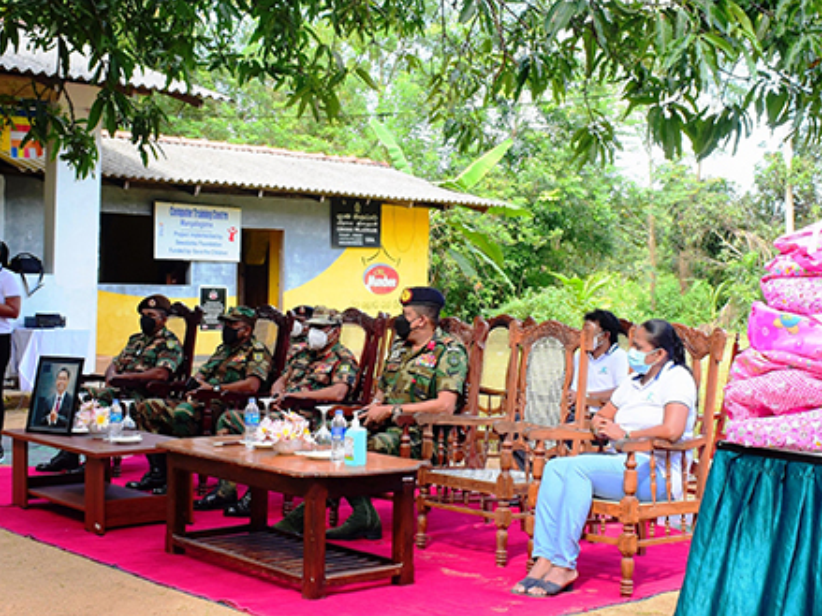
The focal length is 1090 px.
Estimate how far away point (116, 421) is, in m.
6.262
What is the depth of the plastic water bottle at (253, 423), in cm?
563.3
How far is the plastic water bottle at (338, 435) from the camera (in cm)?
509.0
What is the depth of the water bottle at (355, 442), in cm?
498.8
